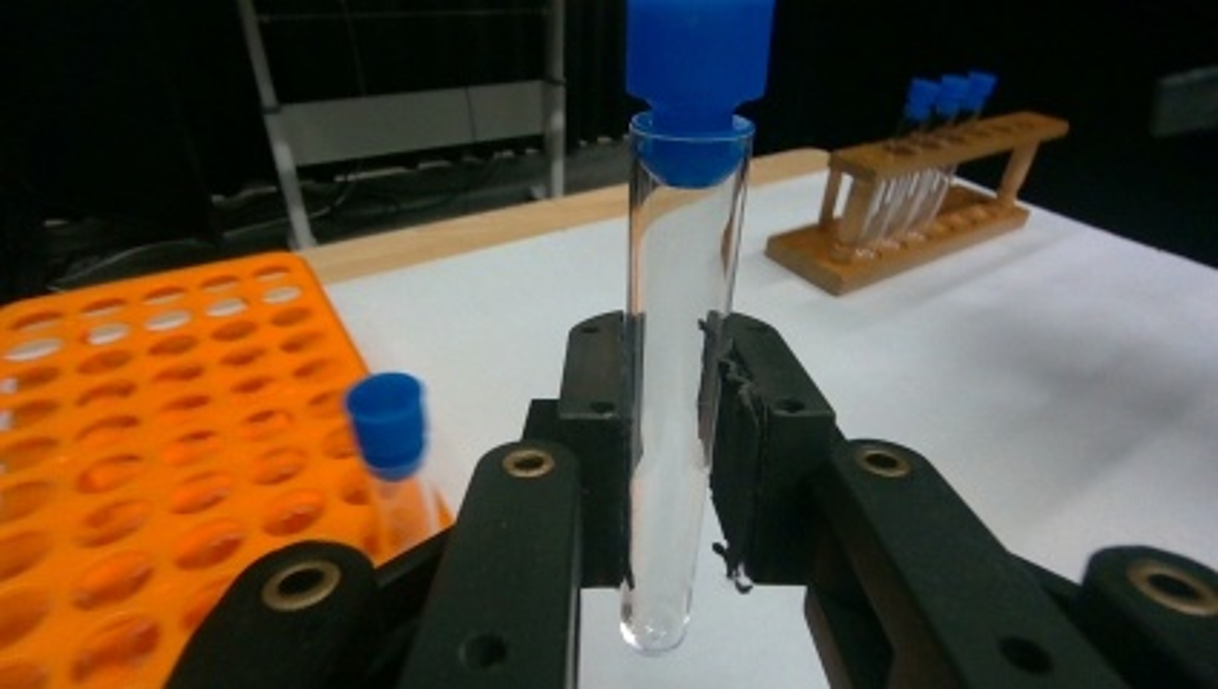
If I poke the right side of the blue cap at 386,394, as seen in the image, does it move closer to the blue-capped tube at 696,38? no
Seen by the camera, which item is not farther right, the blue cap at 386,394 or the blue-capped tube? the blue cap
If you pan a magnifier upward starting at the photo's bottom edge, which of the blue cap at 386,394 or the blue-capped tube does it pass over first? the blue cap
